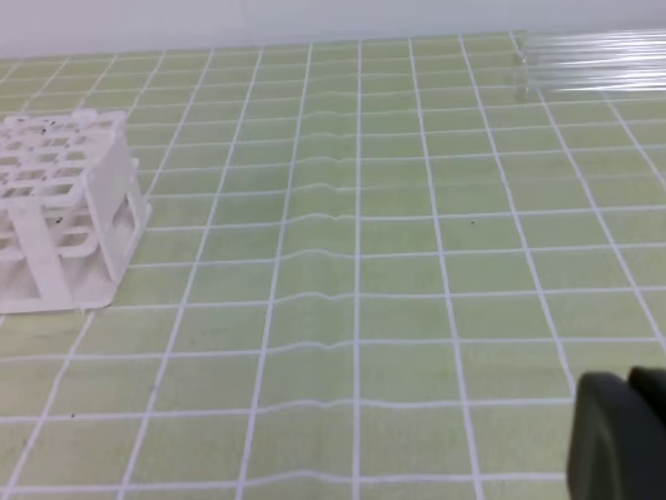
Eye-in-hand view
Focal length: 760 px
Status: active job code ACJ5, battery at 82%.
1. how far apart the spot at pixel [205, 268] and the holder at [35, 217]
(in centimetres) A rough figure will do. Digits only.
9
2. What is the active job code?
The active job code is ACJ5.
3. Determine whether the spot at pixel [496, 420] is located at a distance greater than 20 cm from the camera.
yes
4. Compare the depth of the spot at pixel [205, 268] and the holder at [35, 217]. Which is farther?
spot at pixel [205, 268]
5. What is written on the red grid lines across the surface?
The grid lines are white, with no writing visible.
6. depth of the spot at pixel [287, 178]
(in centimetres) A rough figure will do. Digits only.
50
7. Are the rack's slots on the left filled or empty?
The slots that can be seen look empty.
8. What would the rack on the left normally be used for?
It is normally used for holding small items such as tubes upright in its openings.
